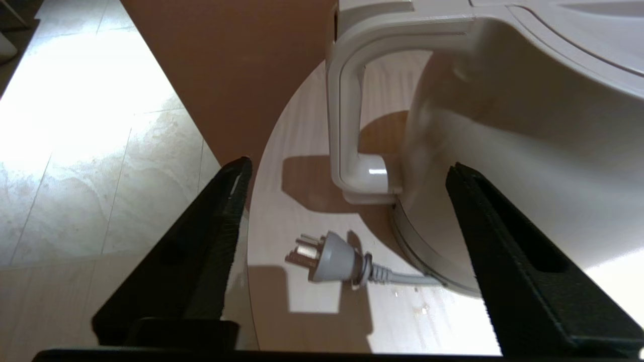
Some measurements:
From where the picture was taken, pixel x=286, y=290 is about 0.250 m away.
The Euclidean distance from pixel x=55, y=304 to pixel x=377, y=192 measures 1.216 m.
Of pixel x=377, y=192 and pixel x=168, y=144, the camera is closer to pixel x=377, y=192.
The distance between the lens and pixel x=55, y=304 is 0.999 m.
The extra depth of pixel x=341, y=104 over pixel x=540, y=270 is 0.067 m.
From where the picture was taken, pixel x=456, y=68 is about 0.140 m away.
